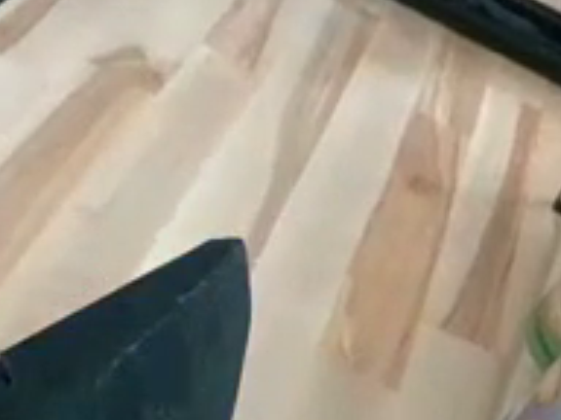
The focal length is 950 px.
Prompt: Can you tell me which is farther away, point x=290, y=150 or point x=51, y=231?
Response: point x=290, y=150

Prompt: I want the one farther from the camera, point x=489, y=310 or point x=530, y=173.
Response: point x=530, y=173

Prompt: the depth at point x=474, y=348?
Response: 476 millimeters

